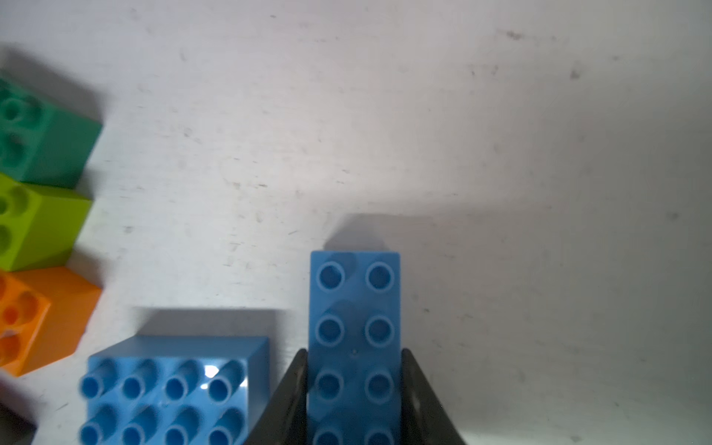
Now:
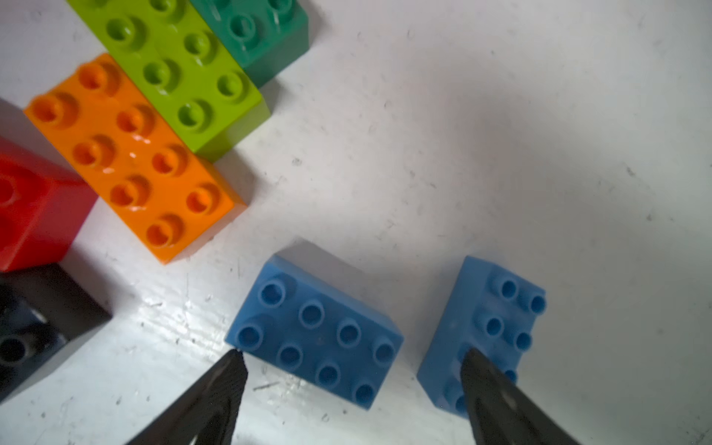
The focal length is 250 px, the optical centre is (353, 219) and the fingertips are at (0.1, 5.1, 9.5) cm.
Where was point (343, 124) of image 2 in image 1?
[155, 174]
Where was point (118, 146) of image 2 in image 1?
out of view
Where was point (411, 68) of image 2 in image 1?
[197, 86]
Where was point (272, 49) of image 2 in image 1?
[38, 150]
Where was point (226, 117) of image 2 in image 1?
[21, 228]
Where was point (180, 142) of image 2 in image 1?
out of view
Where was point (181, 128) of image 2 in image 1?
out of view
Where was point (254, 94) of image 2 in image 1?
[35, 198]
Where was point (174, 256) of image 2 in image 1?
[25, 367]
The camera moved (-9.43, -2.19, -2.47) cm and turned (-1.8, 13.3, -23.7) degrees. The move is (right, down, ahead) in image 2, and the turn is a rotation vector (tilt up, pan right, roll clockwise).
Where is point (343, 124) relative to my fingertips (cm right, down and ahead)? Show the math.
In image 1: (155, 174)
Lens distortion: small
Corrected for the turn = (155, 174) rotated by (1.8, -13.3, 23.7) degrees = (86, 44)
Shift in x = 86 - 343 = -257 px
Pixels from centre = 86 - 353 = -267 px
Depth = (focal length * move right - pixels from centre * move ahead) / shift = (250 * (-9.43) - (-267) * (-2.47)) / (-257) = (-2357.5 - 659.49) / (-257) = -3016.99 / (-257) = 11.7 cm
Right of the camera: about -0.5 cm
Down from the camera: about -4.2 cm
From the fingertips = (right, down, depth) - fingertips = (-0.5, -4.2, 11.7) - (0.1, 5.1, 9.5) = (-0.6, -9.3, 2.2) cm
Is that point where the fingertips would close? no
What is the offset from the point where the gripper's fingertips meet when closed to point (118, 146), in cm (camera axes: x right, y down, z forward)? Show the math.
In image 1: out of view, so can't triangulate
Depth: about 8.4 cm
Right of the camera: about -8.0 cm
Down from the camera: about -2.3 cm
From the fingertips = (right, down, depth) - fingertips = (-8.0, -2.3, 8.4) - (0.1, 5.1, 9.5) = (-8.1, -7.4, -1.1) cm
Is that point where the fingertips would close? no
